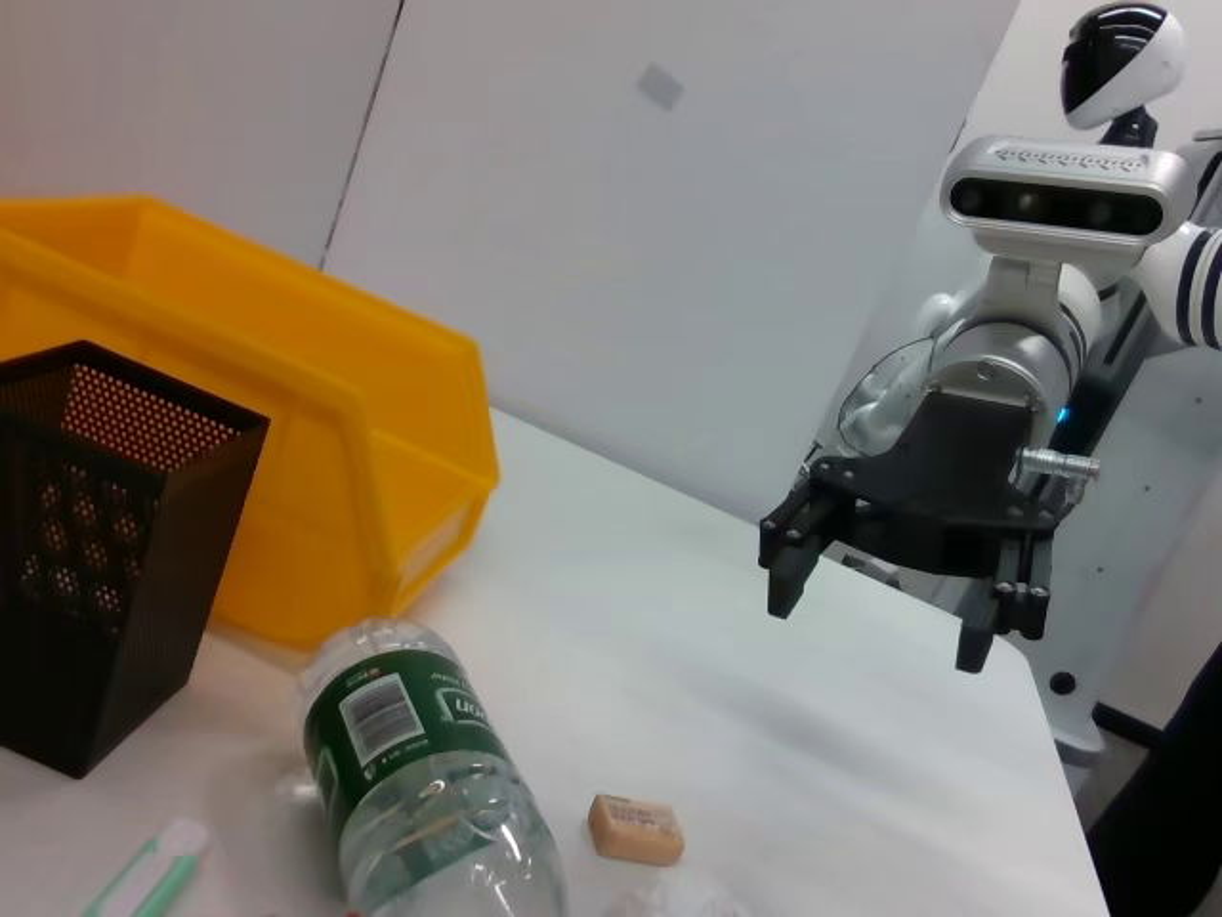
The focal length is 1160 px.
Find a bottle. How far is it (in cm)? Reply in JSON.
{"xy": [434, 820], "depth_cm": 33.3}
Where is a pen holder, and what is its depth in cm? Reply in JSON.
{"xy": [125, 463], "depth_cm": 33.6}
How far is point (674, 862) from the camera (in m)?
0.444
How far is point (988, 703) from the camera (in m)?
0.717
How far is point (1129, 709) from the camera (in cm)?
252.1
